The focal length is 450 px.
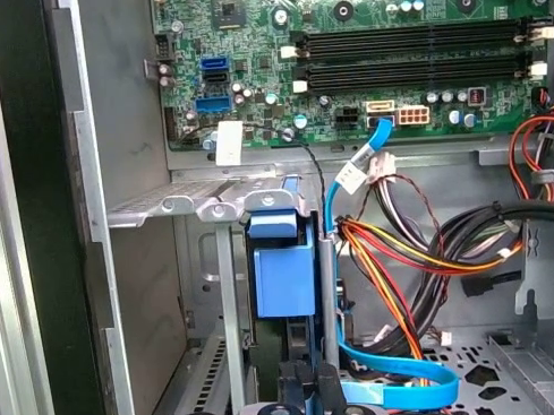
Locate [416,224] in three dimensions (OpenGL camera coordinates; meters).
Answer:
(0.096, -0.012, -0.309)

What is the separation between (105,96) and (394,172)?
0.18 meters

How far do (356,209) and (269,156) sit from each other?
7.0 cm

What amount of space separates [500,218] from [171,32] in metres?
0.23

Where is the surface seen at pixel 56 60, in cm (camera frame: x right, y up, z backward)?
(-7.0, 4.7, -14.2)

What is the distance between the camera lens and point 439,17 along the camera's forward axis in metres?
0.28

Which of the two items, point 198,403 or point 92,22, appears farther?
point 198,403

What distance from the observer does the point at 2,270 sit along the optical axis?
1.121 feet

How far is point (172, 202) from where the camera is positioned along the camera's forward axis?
0.526 feet

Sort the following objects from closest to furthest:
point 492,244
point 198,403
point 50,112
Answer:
point 50,112
point 198,403
point 492,244

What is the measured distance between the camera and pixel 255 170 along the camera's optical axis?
31.0cm

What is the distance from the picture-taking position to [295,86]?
267 millimetres

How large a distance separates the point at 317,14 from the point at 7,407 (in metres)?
0.39

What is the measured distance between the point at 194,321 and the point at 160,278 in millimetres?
67

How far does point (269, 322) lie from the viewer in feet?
0.56

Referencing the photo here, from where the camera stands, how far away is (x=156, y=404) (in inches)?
9.70

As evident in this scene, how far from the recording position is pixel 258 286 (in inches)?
6.45

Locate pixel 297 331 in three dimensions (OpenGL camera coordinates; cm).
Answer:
(0.8, -4.8, -17.3)

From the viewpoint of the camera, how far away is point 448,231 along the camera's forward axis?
0.27 meters

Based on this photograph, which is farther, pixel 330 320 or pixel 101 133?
pixel 101 133

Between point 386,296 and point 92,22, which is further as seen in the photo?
point 386,296

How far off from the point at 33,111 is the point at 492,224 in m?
0.24

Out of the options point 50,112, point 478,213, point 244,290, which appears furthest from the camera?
point 478,213
